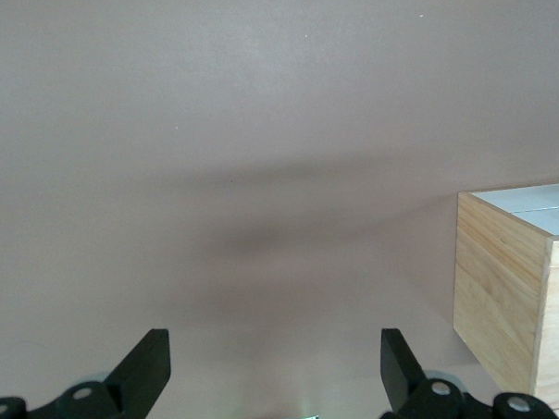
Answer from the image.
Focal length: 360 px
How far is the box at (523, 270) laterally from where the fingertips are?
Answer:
right 11.1in
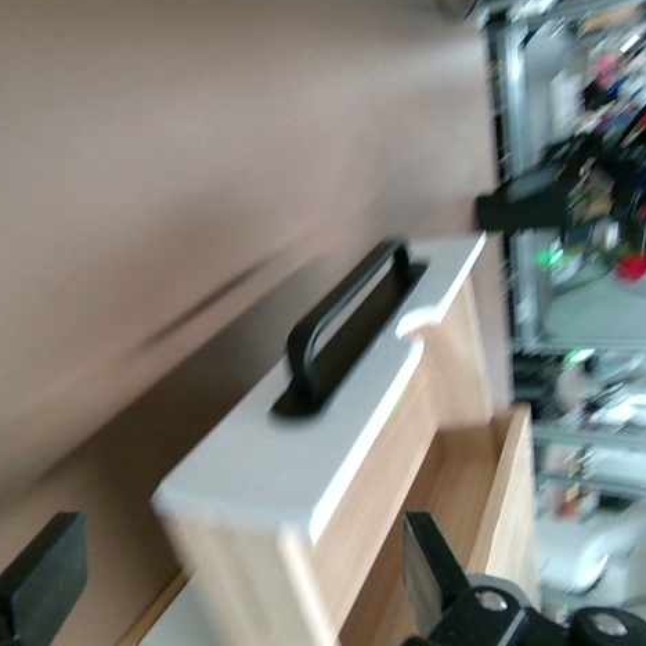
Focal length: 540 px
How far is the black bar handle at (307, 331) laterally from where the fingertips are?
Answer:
right 1.0in
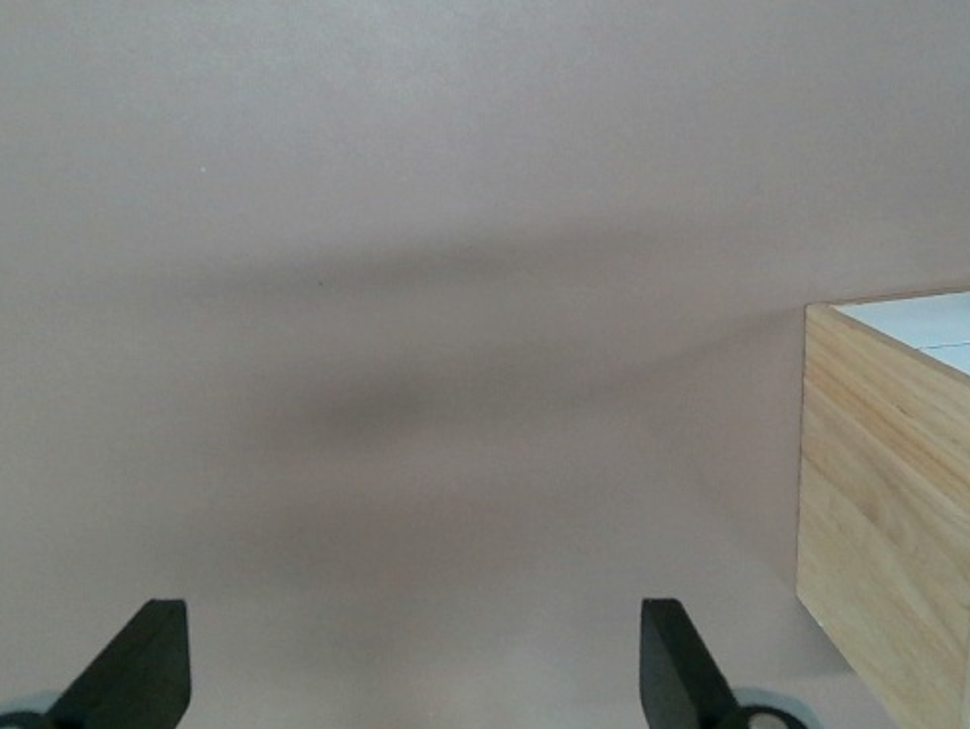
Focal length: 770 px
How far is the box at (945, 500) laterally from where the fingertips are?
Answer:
right 11.2in
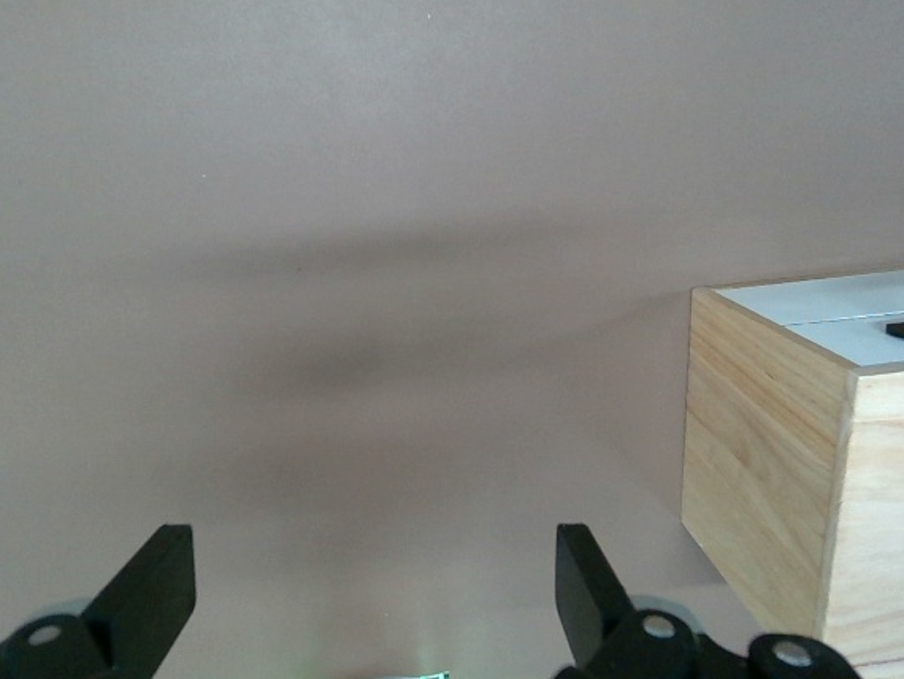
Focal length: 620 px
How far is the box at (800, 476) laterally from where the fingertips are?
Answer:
right 11.2in
